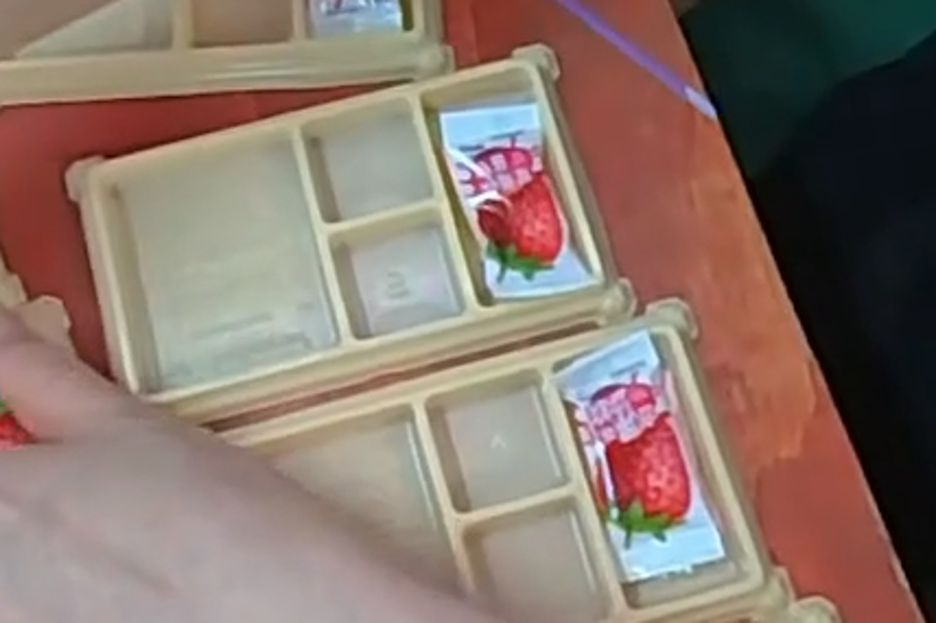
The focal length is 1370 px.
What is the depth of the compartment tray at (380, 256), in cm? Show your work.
Edge pixels: (97, 302), (583, 180)
Actual size ≈ 13.5 cm
Size in pixels = √((583 − 97)² + (302 − 180)²) = 501 px
Depth = focal length × actual size / size in pixels = 1370 × 13.5 / 501 = 36.9 cm
